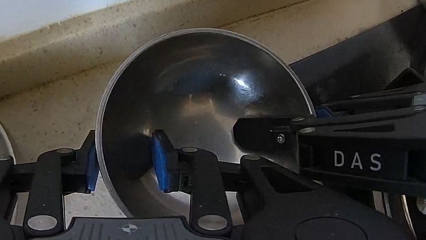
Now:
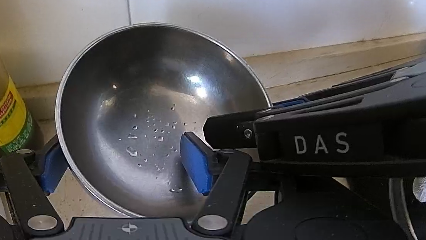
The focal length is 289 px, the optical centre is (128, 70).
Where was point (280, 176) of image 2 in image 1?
on the gripper
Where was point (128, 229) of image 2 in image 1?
on the gripper
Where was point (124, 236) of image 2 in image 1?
on the gripper
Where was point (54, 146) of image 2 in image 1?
on the gripper
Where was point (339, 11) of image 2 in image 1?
out of view
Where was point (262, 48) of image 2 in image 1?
out of view
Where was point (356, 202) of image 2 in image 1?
on the gripper
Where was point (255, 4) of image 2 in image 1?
out of view
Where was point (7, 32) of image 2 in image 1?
out of view
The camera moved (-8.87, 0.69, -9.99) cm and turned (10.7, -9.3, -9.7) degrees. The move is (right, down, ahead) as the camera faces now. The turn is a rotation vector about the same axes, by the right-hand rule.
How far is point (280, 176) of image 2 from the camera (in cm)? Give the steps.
Match in image 1: it moves with the camera, so can't triangulate
Depth by eye ≈ 7.9 cm
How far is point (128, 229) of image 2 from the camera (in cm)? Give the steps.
Match in image 1: it moves with the camera, so can't triangulate
Depth by eye ≈ 5.8 cm
